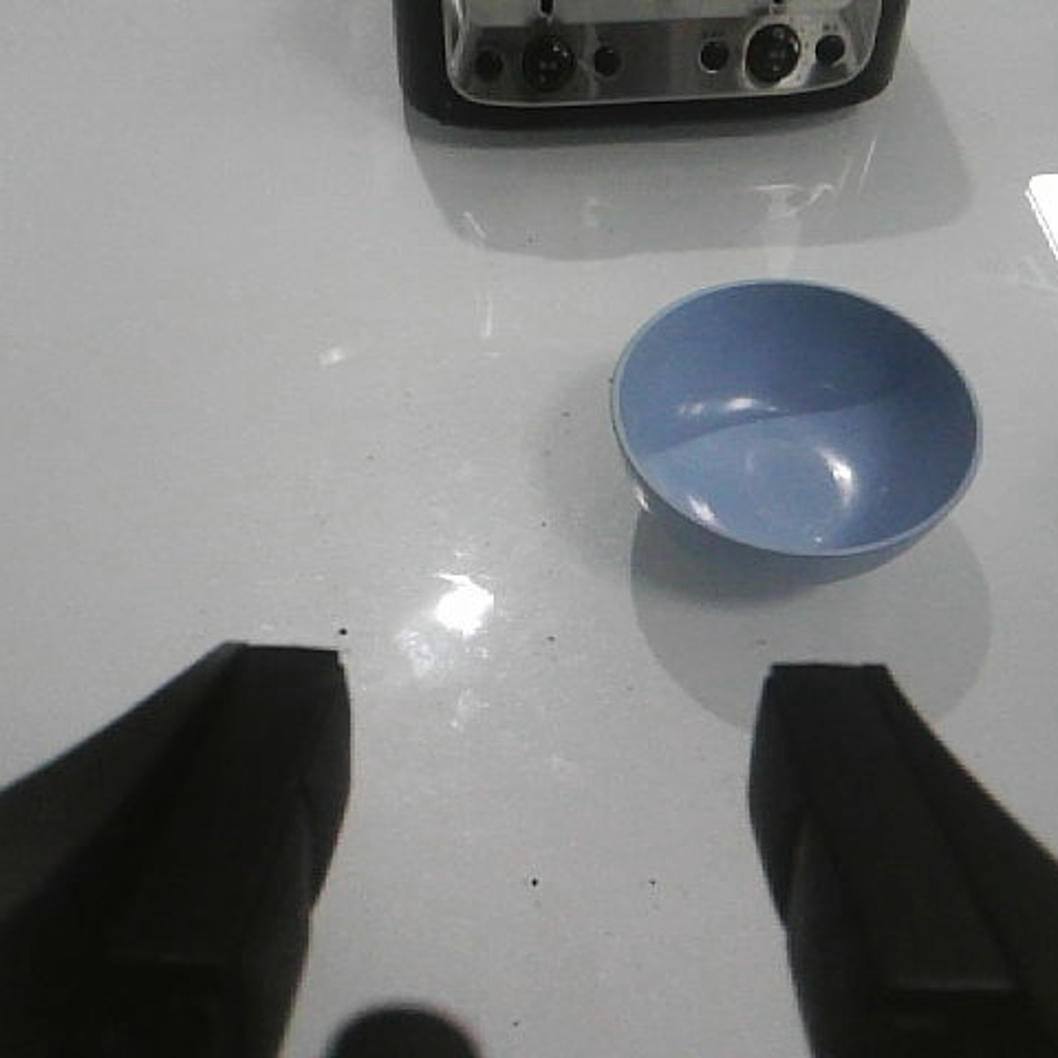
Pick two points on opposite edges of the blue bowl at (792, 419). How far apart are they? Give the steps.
Physical span ≈ 13.3 cm
Opposite edges: (620, 359), (966, 485)
Span in the image = sqrt((966 - 620)^2 + (485 - 359)^2) = 368 px
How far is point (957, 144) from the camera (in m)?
0.584
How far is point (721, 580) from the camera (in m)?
0.417
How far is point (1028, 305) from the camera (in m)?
0.508
